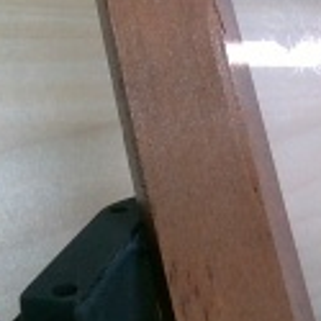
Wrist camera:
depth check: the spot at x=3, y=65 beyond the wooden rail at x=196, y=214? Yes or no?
yes
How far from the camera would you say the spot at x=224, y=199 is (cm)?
8.2 cm
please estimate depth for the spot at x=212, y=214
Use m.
0.081 m
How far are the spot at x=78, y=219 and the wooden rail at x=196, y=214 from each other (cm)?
6.0 cm
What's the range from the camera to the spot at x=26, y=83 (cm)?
15.0 cm
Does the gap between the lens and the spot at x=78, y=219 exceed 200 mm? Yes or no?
no
